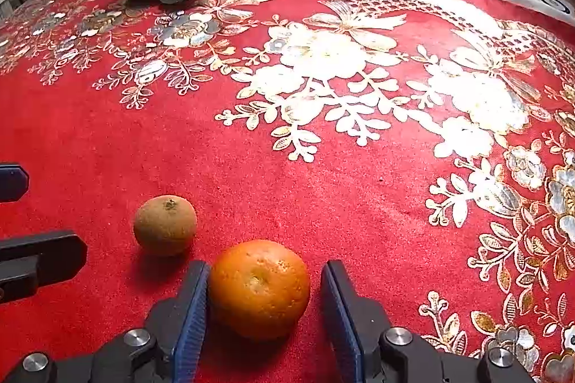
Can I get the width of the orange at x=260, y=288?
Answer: 3.2 cm wide.
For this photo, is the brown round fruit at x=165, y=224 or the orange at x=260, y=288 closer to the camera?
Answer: That's the orange.
